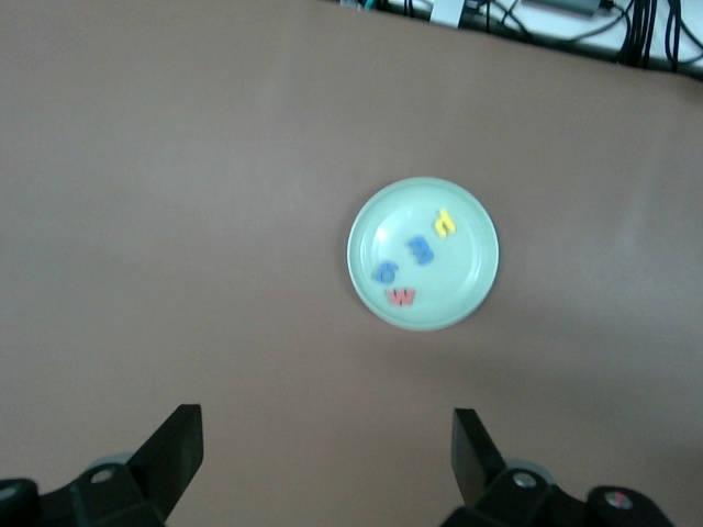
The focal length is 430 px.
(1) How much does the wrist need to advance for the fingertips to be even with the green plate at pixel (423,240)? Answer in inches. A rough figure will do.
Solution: 17 in
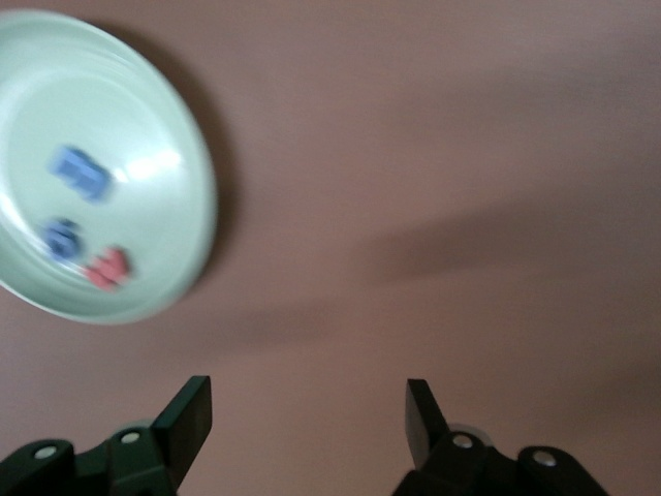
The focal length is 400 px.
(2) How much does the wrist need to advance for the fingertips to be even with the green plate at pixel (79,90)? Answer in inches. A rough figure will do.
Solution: 4 in
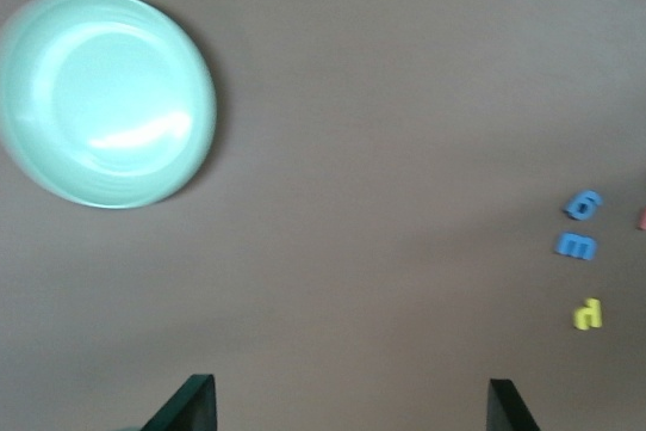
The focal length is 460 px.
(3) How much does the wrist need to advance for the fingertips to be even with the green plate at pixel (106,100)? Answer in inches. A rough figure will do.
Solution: 12 in
